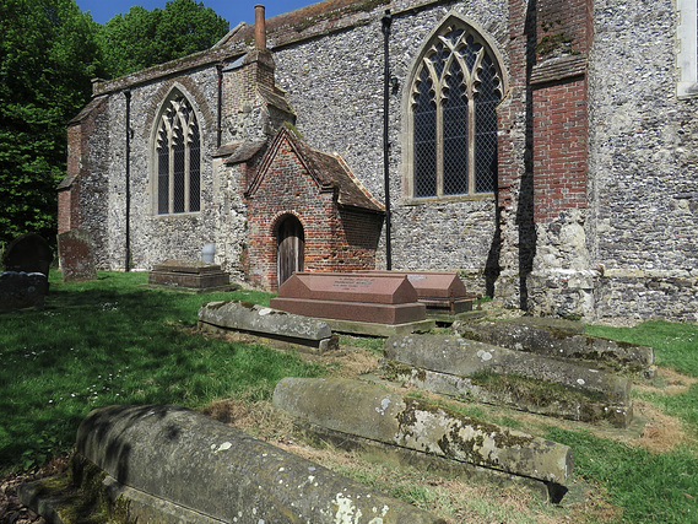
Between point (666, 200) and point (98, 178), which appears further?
point (98, 178)

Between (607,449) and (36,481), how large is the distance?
155 inches

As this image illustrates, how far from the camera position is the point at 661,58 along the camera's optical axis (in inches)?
358

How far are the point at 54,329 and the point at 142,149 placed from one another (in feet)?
48.6

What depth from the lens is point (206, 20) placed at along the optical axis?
28655mm

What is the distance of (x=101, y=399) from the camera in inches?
160

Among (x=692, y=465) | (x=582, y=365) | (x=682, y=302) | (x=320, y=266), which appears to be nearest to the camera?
(x=692, y=465)

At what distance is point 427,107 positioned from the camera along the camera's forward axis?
12876mm

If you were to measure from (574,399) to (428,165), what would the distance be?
9.68 metres

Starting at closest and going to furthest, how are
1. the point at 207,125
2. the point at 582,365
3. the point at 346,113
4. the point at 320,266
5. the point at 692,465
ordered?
the point at 692,465, the point at 582,365, the point at 320,266, the point at 346,113, the point at 207,125

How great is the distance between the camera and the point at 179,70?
1771 cm

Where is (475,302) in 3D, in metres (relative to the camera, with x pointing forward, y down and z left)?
(10.64, 0.98, -3.06)

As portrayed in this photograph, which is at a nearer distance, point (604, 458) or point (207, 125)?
point (604, 458)

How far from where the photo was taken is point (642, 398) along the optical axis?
15.1 feet

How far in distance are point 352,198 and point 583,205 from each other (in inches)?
229

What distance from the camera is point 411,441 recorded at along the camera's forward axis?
3.10 metres

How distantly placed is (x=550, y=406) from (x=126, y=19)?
35179mm

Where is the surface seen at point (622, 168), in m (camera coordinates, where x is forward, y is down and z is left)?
(9.41, -2.00, -5.88)

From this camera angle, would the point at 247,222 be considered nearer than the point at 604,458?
No

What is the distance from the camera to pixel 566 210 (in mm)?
8754

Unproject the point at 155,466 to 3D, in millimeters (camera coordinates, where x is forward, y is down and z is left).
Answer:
(2244, 1039, 983)

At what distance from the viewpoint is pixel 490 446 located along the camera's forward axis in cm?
285

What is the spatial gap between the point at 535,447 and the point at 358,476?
116 centimetres
